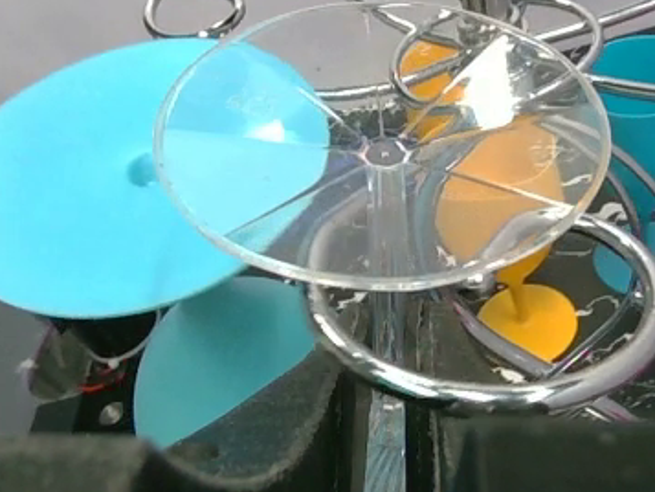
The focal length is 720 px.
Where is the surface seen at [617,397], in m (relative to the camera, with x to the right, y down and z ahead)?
(0.188, 0.098, 0.448)

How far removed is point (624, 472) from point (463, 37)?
0.289 ft

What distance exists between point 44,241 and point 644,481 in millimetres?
133

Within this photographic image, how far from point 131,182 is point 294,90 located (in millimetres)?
57

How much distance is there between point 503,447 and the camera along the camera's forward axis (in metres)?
0.04

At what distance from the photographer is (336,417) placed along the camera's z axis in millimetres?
90

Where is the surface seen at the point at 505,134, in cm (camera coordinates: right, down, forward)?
(2.5, -1.6, 9.9)

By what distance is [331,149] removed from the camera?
10.3 cm

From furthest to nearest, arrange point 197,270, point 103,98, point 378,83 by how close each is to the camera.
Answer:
point 103,98, point 197,270, point 378,83

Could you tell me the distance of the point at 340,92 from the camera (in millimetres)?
108

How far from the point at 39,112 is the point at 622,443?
0.15 meters

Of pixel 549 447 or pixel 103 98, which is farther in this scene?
pixel 103 98

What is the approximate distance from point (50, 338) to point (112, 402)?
12.5 cm

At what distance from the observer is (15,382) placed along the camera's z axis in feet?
2.18

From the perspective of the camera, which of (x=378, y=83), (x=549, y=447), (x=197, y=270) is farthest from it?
(x=197, y=270)

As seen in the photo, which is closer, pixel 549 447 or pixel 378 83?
pixel 549 447

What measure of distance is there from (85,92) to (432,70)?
3.54 inches

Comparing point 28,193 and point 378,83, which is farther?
point 28,193

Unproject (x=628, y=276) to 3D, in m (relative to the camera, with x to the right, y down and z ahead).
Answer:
(0.219, 0.022, 0.502)

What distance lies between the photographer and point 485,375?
0.318 ft

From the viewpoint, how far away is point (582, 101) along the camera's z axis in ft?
0.31

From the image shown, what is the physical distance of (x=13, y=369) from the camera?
26.59 inches

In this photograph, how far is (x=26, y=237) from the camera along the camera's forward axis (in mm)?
146
